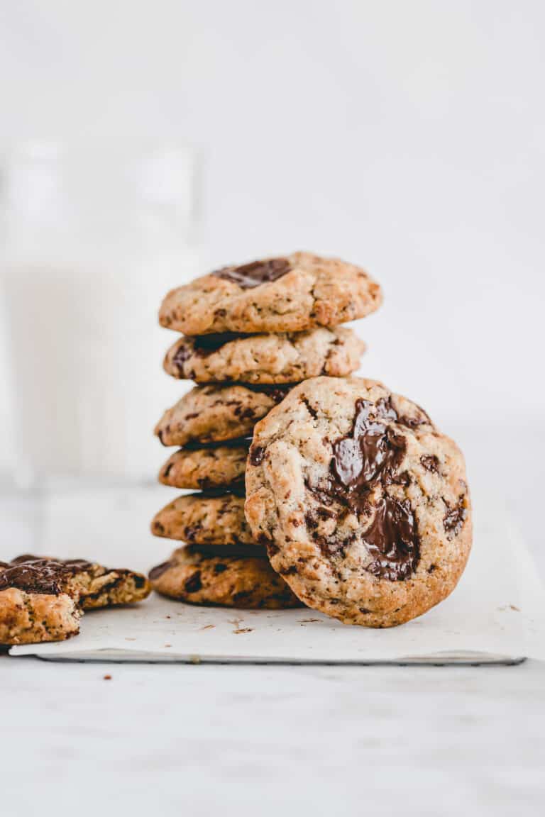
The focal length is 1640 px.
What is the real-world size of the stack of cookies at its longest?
close to 12.2 cm
